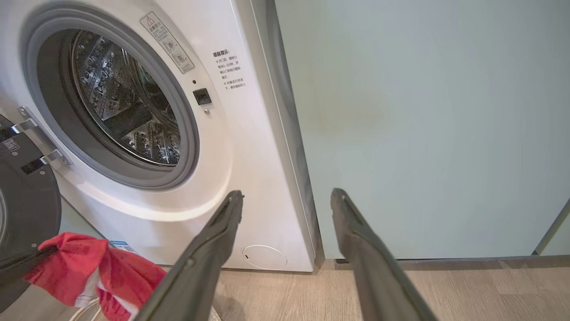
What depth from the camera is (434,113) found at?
0.275m

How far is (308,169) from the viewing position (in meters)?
0.373

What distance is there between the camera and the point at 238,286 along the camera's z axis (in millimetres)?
568

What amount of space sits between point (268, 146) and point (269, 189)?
0.090 m

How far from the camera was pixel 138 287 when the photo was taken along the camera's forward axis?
34.0 centimetres

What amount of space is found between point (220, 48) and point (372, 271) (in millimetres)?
277

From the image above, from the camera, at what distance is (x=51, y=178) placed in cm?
44.3

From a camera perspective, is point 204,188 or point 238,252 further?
point 238,252

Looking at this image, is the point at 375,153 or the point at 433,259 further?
the point at 433,259

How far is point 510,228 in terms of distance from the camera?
366 mm

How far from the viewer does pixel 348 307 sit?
47.4 cm

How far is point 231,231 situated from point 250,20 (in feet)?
0.818

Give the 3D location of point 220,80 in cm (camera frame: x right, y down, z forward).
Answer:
(-8.3, -10.4, 28.2)

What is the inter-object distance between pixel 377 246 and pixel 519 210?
452mm

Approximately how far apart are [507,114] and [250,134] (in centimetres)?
33.7

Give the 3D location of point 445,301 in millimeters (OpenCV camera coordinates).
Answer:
(337, 293, 443)

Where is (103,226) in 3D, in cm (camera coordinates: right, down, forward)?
(-49.2, 17.8, 58.1)

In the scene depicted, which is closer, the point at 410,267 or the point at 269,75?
the point at 269,75

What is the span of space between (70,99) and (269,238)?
508 mm

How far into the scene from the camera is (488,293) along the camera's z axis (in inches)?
17.08

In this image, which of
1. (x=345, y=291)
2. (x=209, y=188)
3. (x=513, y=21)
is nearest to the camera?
(x=513, y=21)

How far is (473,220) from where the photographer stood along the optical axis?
1.209 feet

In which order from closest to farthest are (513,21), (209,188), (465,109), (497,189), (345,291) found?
1. (513,21)
2. (465,109)
3. (497,189)
4. (209,188)
5. (345,291)
